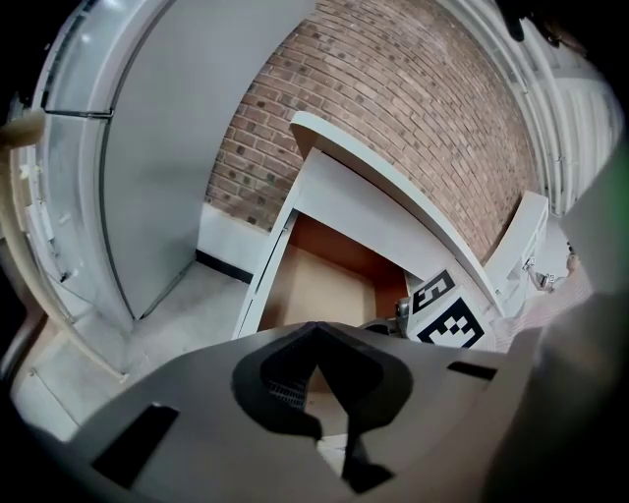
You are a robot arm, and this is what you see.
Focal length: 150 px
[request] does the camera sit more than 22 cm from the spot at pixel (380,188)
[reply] Nope.
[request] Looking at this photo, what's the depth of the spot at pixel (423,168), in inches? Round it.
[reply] 25
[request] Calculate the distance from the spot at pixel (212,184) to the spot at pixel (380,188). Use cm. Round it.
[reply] 79
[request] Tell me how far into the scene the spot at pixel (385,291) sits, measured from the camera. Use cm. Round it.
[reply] 35
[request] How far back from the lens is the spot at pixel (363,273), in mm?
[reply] 383
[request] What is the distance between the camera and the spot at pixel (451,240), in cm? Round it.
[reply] 15
